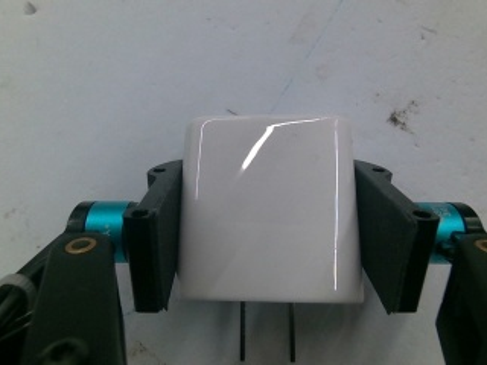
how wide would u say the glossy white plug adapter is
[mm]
The width across the glossy white plug adapter works out to 41mm.
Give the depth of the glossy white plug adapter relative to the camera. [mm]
The scene depth at the glossy white plug adapter is 76mm.
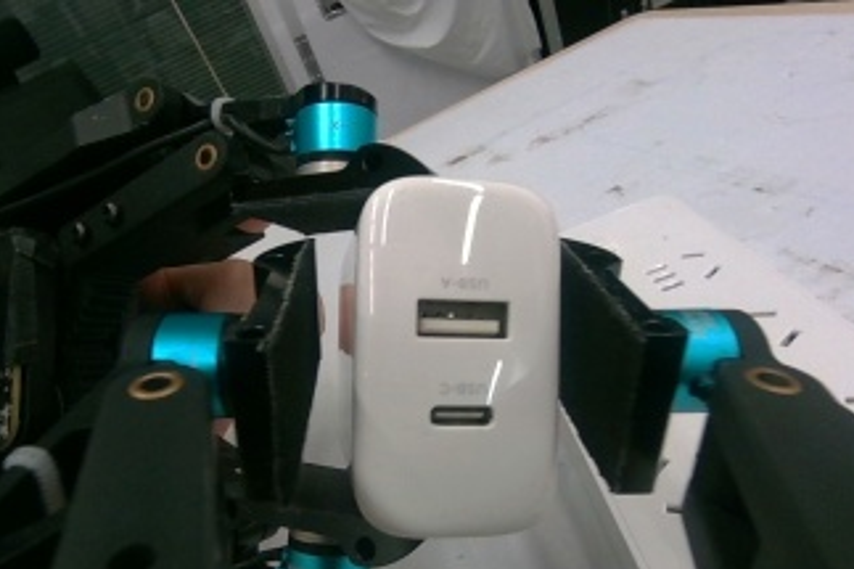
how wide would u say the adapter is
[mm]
The width across the adapter works out to 28mm.
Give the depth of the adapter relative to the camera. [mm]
The scene depth at the adapter is 78mm.
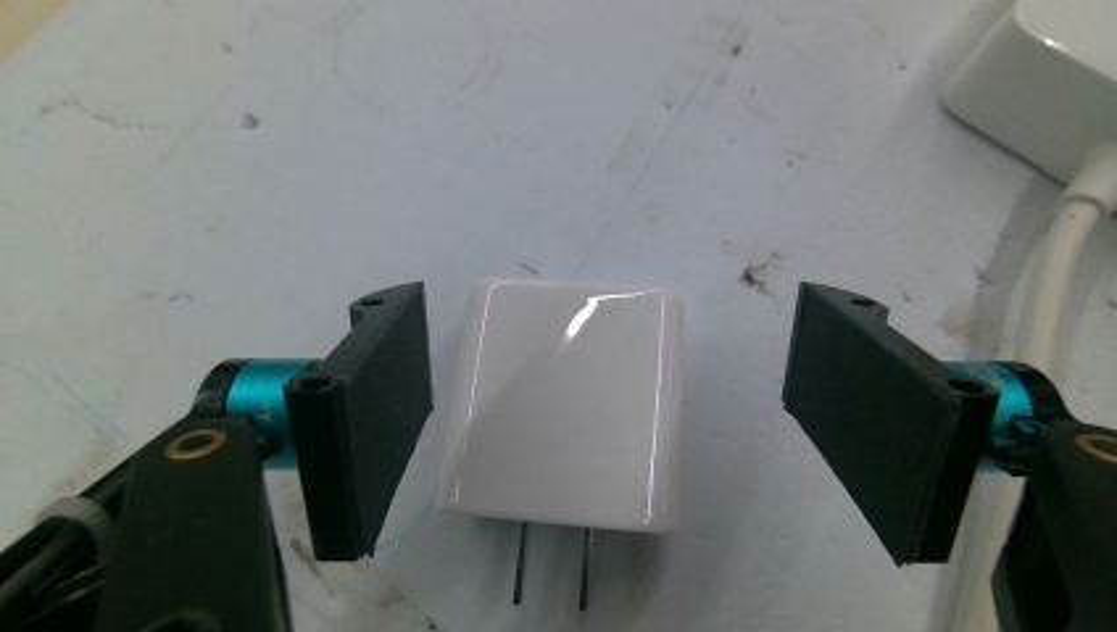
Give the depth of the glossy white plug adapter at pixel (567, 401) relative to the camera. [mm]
The scene depth at the glossy white plug adapter at pixel (567, 401) is 112mm.
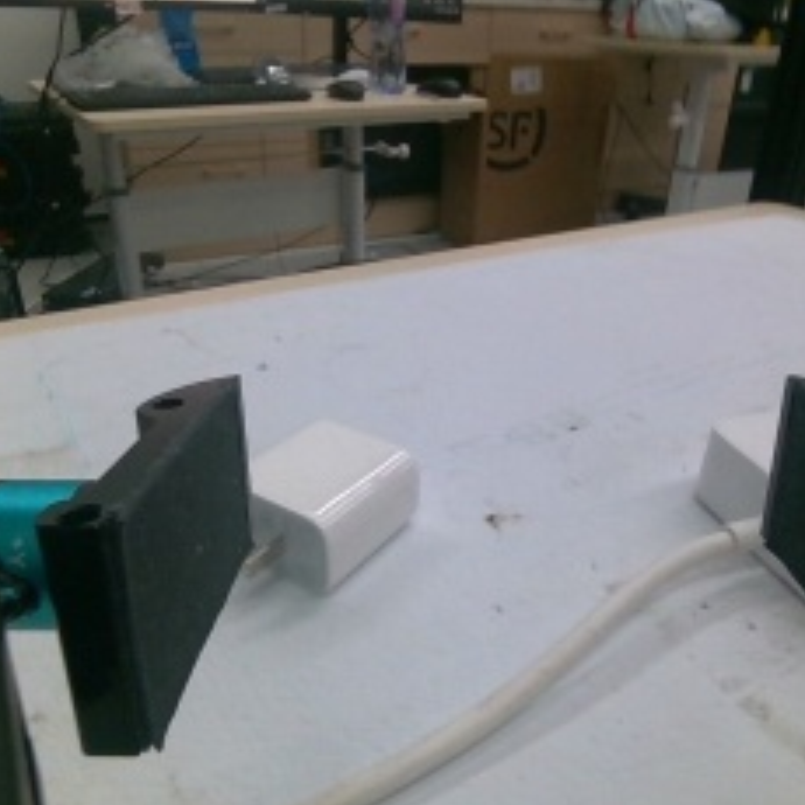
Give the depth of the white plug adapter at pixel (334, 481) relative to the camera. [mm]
The scene depth at the white plug adapter at pixel (334, 481) is 234mm.
